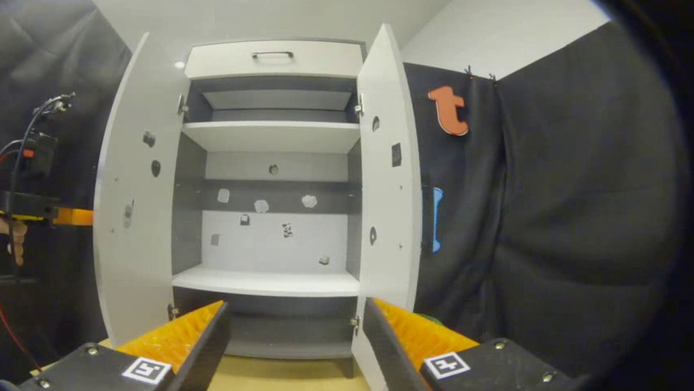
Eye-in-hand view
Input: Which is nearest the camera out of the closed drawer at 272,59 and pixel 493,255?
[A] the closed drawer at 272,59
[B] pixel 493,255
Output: [A] the closed drawer at 272,59
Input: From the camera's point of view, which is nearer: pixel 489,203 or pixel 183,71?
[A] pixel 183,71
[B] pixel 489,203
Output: [A] pixel 183,71
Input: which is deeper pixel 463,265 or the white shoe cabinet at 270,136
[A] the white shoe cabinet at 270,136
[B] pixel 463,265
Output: [B] pixel 463,265
